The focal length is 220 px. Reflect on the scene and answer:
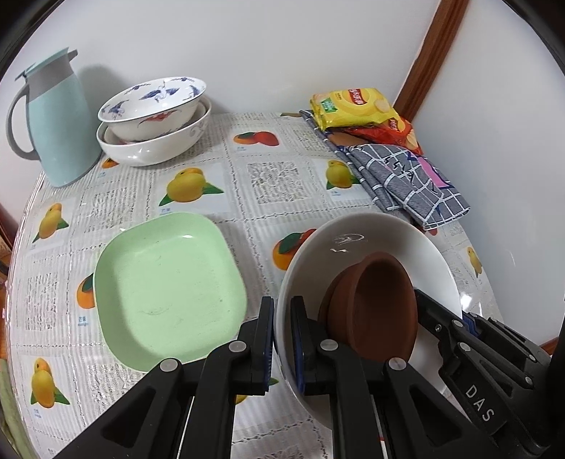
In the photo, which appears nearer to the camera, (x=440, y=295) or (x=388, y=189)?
(x=440, y=295)

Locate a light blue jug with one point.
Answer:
(57,125)

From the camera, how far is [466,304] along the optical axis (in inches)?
10.46

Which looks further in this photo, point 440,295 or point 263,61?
point 263,61

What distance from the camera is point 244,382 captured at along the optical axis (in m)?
0.061

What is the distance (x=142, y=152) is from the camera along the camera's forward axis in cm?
24.0

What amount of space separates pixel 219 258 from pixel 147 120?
0.204 m

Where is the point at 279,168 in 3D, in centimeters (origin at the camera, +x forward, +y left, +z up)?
(34.1, 0.5, 9.6)

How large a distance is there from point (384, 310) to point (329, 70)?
536 mm

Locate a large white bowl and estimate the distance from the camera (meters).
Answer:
[375,245], 0.130 meters

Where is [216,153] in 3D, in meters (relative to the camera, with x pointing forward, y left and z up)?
(0.334, 0.105, 0.124)

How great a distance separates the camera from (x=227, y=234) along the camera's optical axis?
25.5 centimetres

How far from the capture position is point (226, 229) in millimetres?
259

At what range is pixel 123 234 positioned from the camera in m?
0.184

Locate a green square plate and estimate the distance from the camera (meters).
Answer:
[165,288], 0.192 meters

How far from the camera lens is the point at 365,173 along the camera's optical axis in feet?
1.142

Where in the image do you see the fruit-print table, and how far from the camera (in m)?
(277, 175), 0.331 m

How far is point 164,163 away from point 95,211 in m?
0.132

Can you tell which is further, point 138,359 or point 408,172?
point 408,172

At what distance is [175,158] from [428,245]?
351 mm

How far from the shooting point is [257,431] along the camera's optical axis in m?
0.140

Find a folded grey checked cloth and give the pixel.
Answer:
(403, 175)
